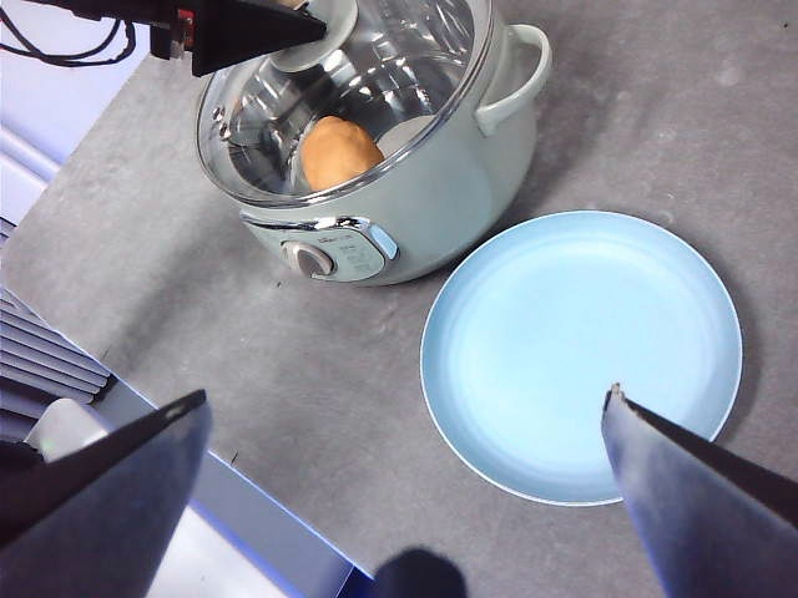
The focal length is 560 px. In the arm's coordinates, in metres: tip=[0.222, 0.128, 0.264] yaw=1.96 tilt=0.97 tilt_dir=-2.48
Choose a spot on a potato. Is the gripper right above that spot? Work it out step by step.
Potato: pixel (339, 150)
Going straight down, the gripper lands at: (560, 550)
Offset right in the picture ≈ -0.109 m
Offset up in the picture ≈ 0.260 m
Picture right, in the arm's axes = (cos(yaw), sin(yaw)) = (cos(1.96), sin(1.96)) = (-0.379, 0.925)
Picture up, in the arm's axes = (-sin(yaw), cos(yaw)) = (-0.925, -0.379)
Move = offset right × picture right + offset up × picture up = -0.109 × (-0.379, 0.925) + 0.260 × (-0.925, -0.379) = (-0.199, -0.199) m
New position = tip + move = (0.222, 0.128) + (-0.199, -0.199) = (0.023, -0.071) m
Length of the move = √((-0.199)² + (-0.199)²) = 0.281 m
Lined up (within 0.02 m)? 0.281 ≥ 0.02, so no
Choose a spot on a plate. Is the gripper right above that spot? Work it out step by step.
Plate: pixel (581, 354)
Going straight down, the gripper lands at: (560, 550)
Offset right in the picture ≈ 0.032 m
Offset up in the picture ≈ 0.120 m
Picture right, in the arm's axes = (cos(yaw), sin(yaw)) = (cos(1.96), sin(1.96)) = (-0.379, 0.925)
Picture up, in the arm's axes = (-sin(yaw), cos(yaw)) = (-0.925, -0.379)
Move = offset right × picture right + offset up × picture up = 0.032 × (-0.379, 0.925) + 0.120 × (-0.925, -0.379) = (-0.123, -0.016) m
New position = tip + move = (0.222, 0.128) + (-0.123, -0.016) = (0.099, 0.112) m
Length of the move = √((-0.123)² + (-0.016)²) = 0.124 m
Lined up (within 0.02 m)? 0.124 ≥ 0.02, so no
